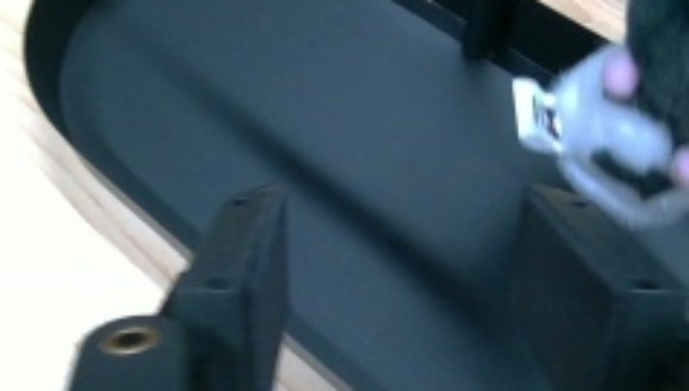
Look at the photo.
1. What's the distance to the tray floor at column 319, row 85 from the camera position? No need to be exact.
10 inches, roughly.
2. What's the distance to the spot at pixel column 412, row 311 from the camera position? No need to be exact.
8 inches, roughly.
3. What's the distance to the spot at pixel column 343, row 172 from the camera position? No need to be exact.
9 inches, roughly.
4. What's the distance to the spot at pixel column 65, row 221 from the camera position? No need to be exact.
9 inches, roughly.
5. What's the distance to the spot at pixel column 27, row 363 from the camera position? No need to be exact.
8 inches, roughly.
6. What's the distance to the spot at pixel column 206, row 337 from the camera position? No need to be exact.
3 inches, roughly.
